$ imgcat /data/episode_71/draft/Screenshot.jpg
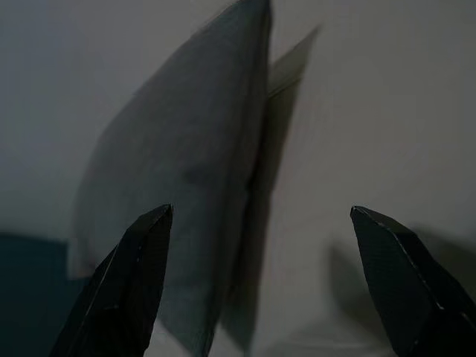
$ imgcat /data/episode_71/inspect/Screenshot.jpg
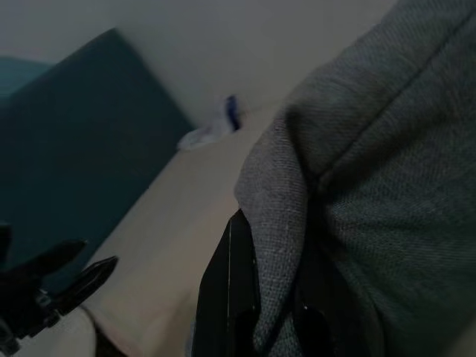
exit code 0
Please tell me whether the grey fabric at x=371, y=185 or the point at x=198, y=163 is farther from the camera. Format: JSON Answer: {"value": "point at x=198, y=163"}
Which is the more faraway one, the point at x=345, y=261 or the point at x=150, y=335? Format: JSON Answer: {"value": "point at x=150, y=335"}
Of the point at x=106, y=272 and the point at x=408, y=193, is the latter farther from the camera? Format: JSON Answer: {"value": false}
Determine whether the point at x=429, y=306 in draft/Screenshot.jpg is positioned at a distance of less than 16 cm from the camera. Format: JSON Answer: {"value": true}
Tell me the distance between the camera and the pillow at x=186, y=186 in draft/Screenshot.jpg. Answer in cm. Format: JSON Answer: {"value_cm": 20.1}
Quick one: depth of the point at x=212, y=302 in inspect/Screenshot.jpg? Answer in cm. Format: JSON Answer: {"value_cm": 6.6}
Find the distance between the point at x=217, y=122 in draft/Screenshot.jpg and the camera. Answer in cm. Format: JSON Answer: {"value_cm": 20.7}
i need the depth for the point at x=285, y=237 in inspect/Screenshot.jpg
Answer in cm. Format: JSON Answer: {"value_cm": 7.1}
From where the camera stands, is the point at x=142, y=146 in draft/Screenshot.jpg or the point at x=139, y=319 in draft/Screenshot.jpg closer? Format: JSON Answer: {"value": "point at x=139, y=319 in draft/Screenshot.jpg"}
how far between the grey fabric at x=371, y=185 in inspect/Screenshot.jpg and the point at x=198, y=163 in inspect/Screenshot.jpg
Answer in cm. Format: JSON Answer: {"value_cm": 78.6}
